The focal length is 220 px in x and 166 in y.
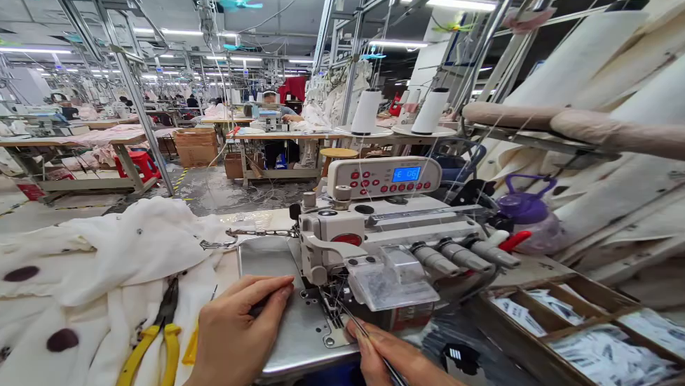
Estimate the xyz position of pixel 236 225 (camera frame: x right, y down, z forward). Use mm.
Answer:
(-266, 109, 504)

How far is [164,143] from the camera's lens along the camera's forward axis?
3.01 metres

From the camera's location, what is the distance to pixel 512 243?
0.990 feet

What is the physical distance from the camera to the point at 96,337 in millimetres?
194

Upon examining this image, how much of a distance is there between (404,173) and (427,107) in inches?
12.04

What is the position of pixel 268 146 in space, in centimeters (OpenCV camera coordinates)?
(-79.0, -66.4, 223.9)

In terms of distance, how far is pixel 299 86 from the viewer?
304.2cm

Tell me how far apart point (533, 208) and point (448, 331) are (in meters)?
0.32

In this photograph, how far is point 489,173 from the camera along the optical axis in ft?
2.44

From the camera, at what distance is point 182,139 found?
8.670 feet

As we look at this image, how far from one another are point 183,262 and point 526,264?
0.65m

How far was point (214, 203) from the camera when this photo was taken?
1905 mm

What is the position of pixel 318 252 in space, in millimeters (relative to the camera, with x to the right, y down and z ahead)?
(-24, 75, 209)

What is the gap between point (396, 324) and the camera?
0.28 m

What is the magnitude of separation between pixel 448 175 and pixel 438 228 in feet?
0.84

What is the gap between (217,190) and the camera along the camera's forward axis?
7.065 feet

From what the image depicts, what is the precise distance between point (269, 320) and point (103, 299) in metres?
0.26
